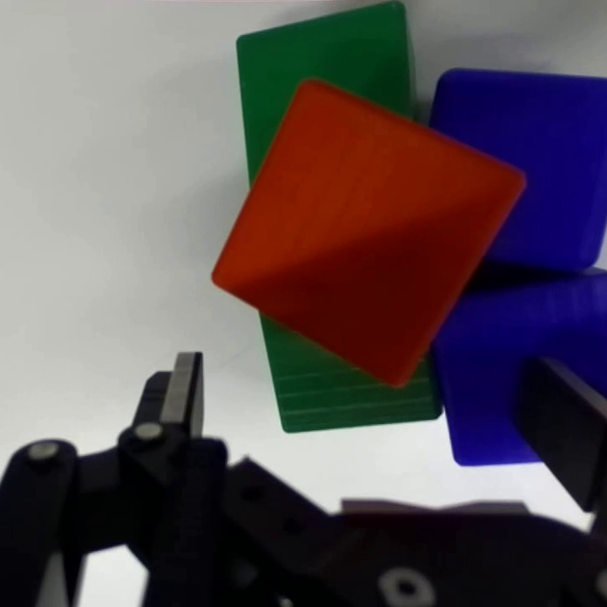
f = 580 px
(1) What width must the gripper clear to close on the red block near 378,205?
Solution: 1.9 in
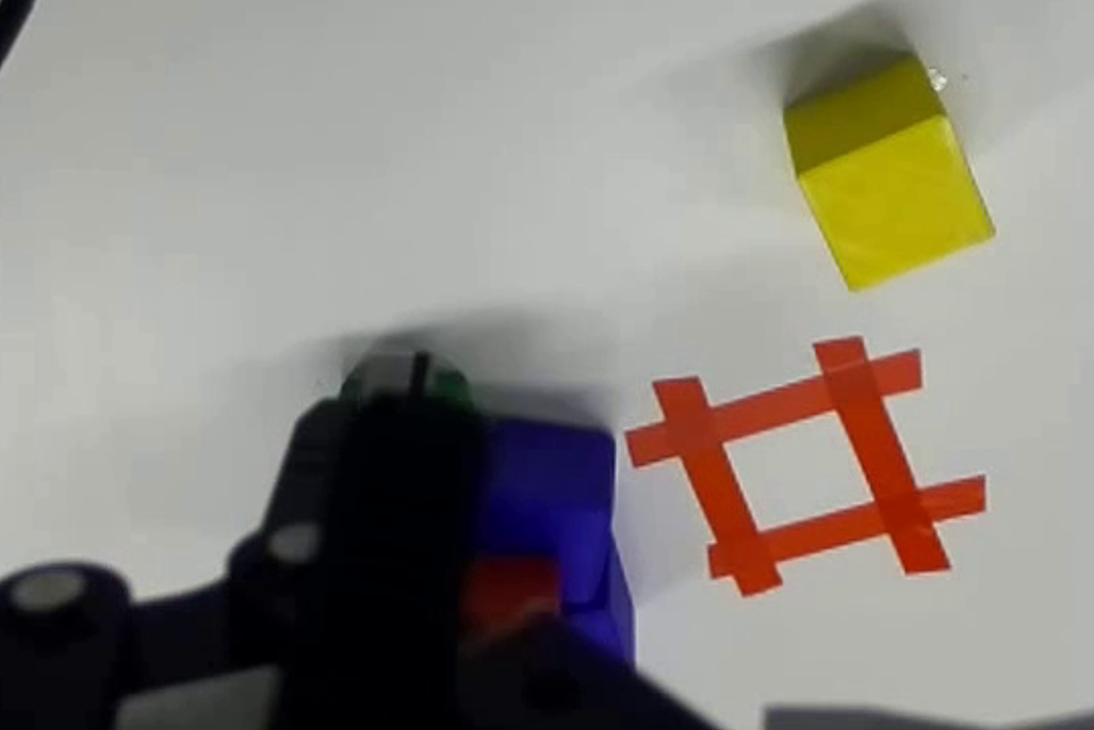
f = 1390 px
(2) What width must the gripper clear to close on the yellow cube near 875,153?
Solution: 2.0 in
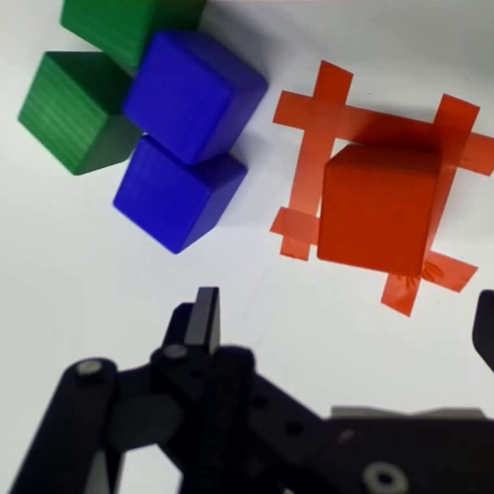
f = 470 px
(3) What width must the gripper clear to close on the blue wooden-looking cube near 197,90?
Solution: 2.5 in
